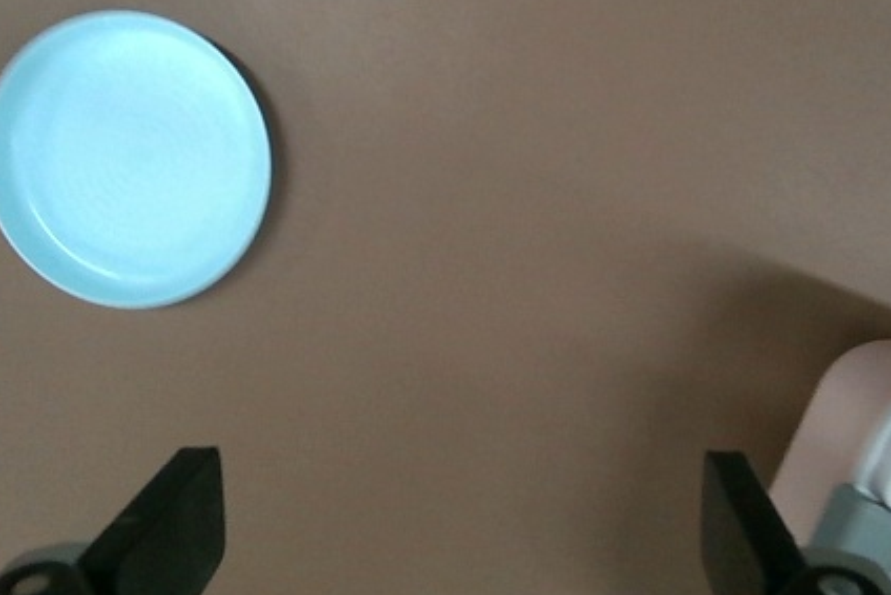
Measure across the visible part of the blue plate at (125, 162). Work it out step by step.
Physical span ≈ 18.8 cm
Edges: (59, 26), (193, 293)
Span in the image = √((193 − 59)² + (293 − 26)²) = 299 px
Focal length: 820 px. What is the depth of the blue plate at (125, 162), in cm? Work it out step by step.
Depth = focal length × physical span / span in the image = 820 × 18.8 / 299 = 51.6 cm
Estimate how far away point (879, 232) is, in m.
0.520
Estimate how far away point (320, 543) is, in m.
0.546
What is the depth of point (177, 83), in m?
0.518
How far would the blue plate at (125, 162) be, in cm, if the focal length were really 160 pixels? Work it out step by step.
Depth = focal length × physical span / span in the image = 160 × 18.8 / 299 = 10.1 cm
